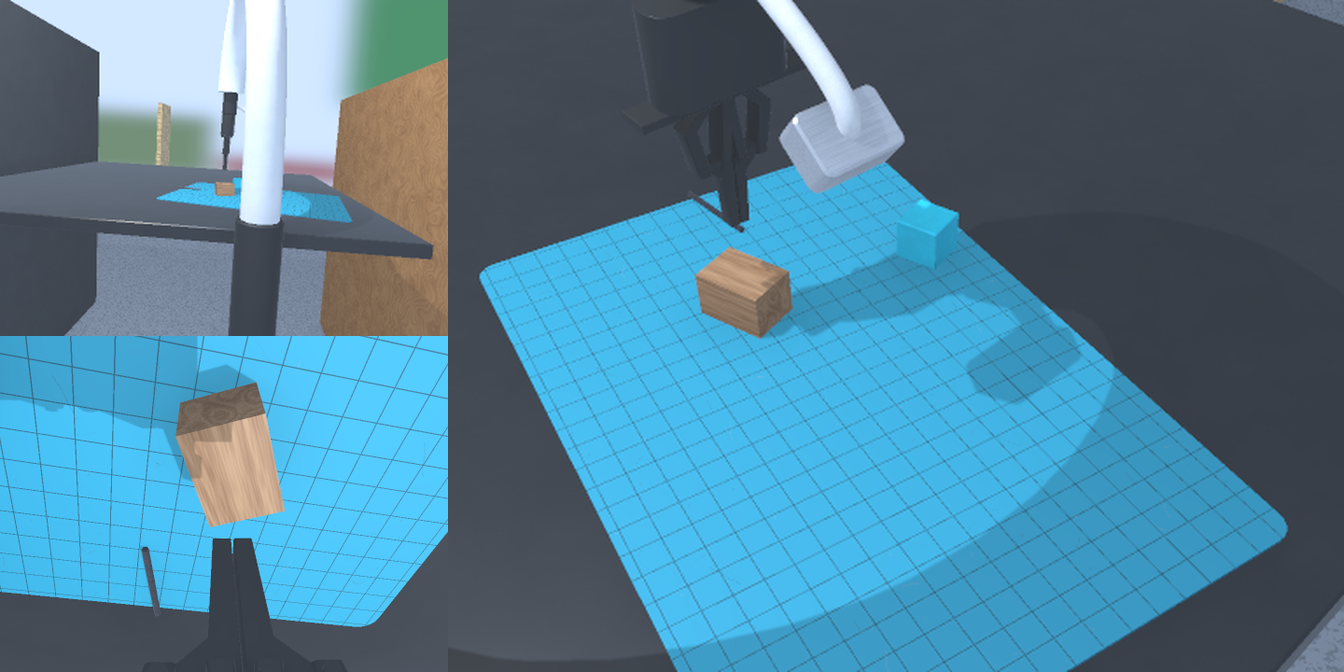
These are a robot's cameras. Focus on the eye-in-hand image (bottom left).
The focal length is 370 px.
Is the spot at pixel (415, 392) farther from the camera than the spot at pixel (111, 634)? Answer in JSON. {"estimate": false}
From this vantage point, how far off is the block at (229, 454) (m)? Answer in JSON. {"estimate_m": 0.151}
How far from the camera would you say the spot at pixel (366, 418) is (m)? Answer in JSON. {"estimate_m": 0.180}
